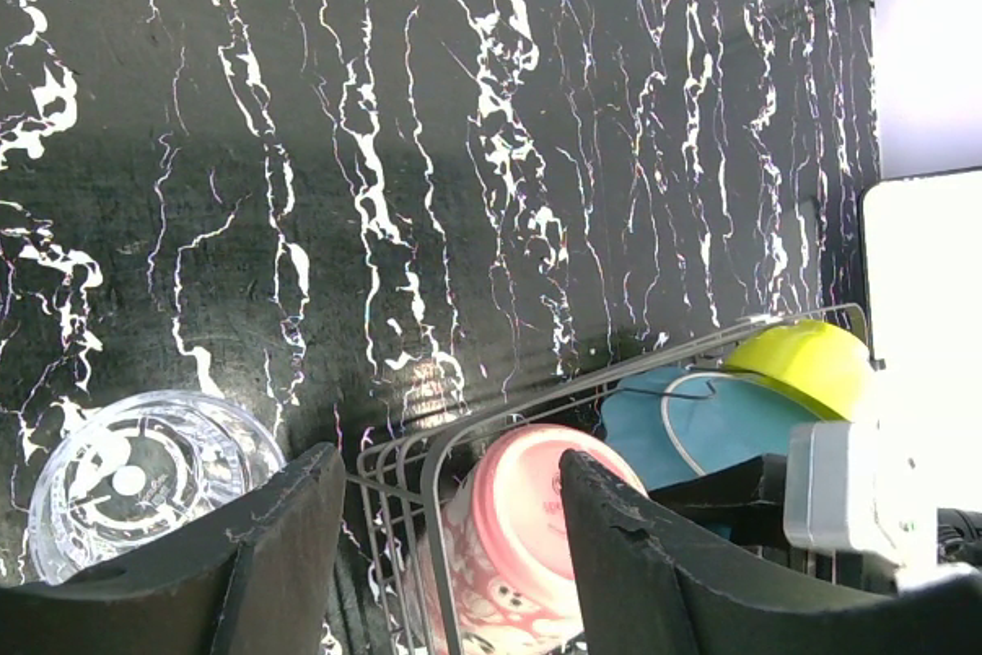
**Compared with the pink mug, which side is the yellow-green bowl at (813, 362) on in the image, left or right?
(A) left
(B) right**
B

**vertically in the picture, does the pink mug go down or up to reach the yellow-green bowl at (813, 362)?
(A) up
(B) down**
A

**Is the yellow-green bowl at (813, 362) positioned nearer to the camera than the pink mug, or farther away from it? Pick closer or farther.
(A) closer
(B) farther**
B

